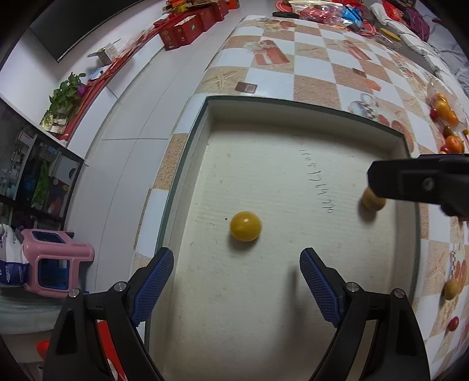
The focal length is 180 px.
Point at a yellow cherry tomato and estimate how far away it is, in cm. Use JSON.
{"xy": [245, 225], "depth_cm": 12.7}
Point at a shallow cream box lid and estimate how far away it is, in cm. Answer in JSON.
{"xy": [293, 137], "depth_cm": 16.2}
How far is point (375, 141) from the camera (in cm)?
14.3
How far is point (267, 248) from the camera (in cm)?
13.7
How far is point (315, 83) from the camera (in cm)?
19.0
